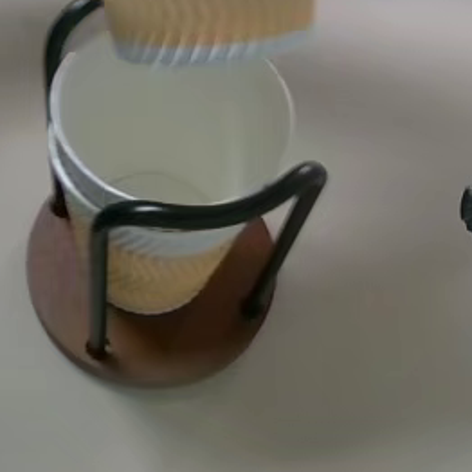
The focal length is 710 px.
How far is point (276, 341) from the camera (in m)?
0.277
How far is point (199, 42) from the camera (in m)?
0.167
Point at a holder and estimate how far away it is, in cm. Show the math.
Position in the image: (184, 344)
Endpoints: (29, 282), (278, 272)
Size in pixels = √((278 − 29)² + (282 − 272)²) = 249 px
Physical size ≈ 9.7 cm
Distance from the camera = focal length × physical size ÷ size in pixels = 710 × 9.7 ÷ 249 = 27.7 cm
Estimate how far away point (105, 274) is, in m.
0.210
